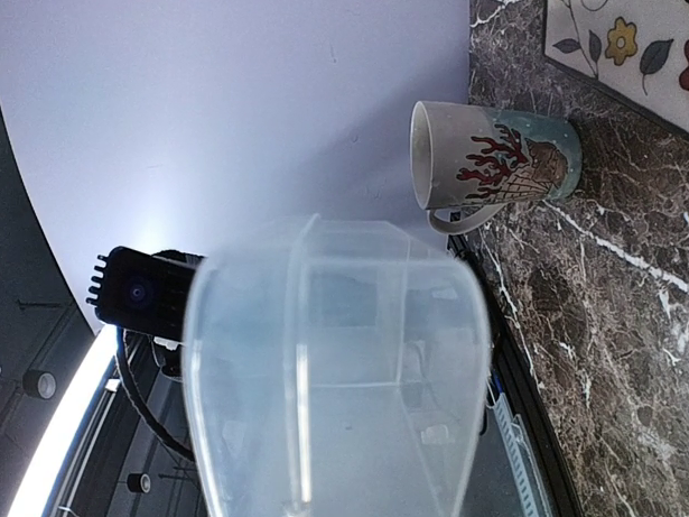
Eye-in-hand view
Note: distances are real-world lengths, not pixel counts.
The point at [559, 132] to the point at [524, 328], how far?

9.2 inches

So how far is the point at [566, 352] from the point at [540, 48]?

11.7 inches

What's the 3D distance the point at [307, 181] to the point at [206, 82]?

9.9 inches

What distance separates the point at [307, 181] from the camera?

26.6 inches

How much distance separates the camera from the point at [540, 48]?

12.2 inches

